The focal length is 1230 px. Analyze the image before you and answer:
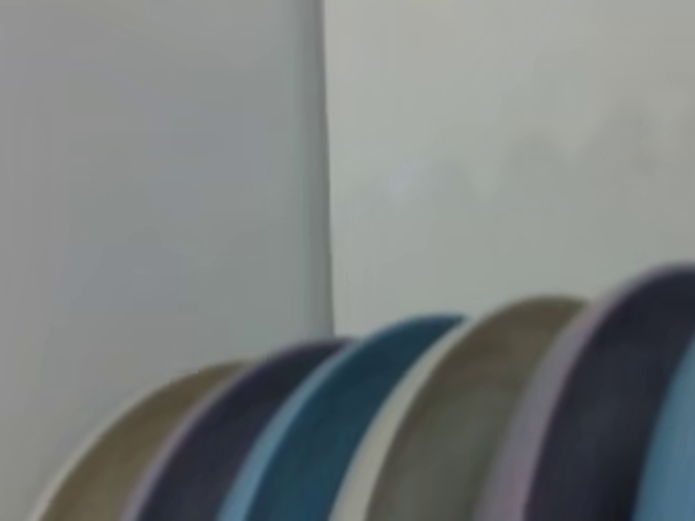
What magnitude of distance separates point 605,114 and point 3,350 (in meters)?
0.231

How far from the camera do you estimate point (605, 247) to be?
452 millimetres

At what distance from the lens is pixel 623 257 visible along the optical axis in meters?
0.446

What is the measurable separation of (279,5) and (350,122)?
0.062 meters

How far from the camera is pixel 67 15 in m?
0.480

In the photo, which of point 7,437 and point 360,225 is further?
point 360,225

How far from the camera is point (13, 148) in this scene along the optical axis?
0.456m

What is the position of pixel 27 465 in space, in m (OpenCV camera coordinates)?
(-0.112, 0.073, 0.446)

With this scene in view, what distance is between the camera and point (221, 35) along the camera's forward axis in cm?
53.5

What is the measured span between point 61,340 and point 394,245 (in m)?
0.138

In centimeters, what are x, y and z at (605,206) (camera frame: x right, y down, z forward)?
(9.5, -2.0, 45.4)

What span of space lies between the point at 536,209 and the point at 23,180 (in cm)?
18.7

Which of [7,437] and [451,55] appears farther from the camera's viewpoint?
[451,55]

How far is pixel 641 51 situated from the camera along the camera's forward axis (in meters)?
0.450

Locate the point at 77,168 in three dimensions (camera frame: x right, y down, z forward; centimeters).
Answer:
(-9.9, -3.3, 47.6)

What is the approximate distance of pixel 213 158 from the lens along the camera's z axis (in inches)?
20.77

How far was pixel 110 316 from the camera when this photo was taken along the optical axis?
480mm

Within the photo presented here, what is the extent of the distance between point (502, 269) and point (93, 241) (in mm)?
154

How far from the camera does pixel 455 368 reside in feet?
0.906

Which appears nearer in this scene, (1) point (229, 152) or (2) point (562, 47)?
(2) point (562, 47)

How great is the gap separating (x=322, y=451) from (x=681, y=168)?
0.681 feet
